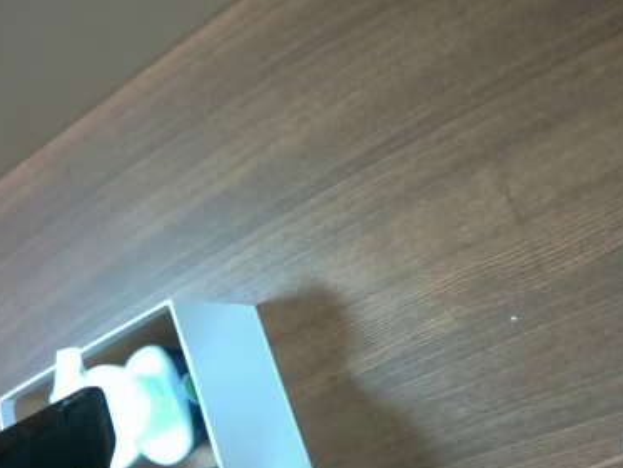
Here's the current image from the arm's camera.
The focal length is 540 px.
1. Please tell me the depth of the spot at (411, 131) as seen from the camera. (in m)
The depth is 0.438 m.
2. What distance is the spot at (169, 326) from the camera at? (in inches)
The spot at (169, 326) sits about 17.2 in away.
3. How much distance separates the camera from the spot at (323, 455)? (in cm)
Somewhere near 43.0 cm.
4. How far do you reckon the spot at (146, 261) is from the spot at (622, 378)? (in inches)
Straight line: 16.8 in.
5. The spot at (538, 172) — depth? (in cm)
Estimated at 38.3 cm.
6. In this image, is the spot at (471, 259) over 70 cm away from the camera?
nope
